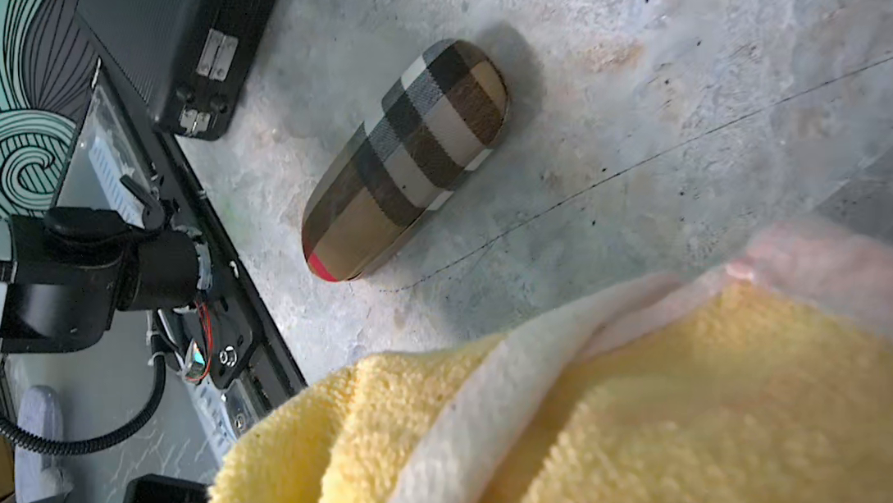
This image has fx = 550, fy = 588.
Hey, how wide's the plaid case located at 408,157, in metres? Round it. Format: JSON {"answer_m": 0.06}
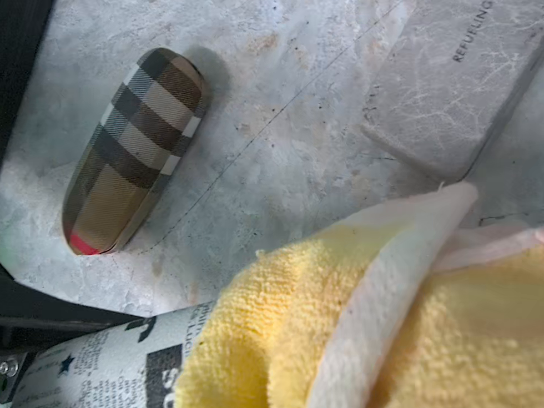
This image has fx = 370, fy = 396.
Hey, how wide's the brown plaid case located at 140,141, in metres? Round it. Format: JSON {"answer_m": 0.06}
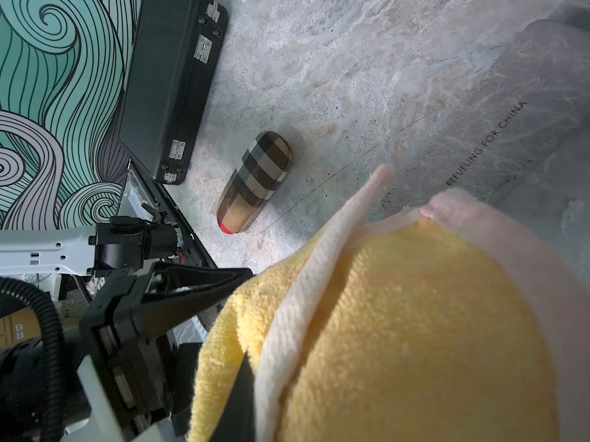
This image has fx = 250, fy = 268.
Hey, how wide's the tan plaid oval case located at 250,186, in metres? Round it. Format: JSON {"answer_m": 0.06}
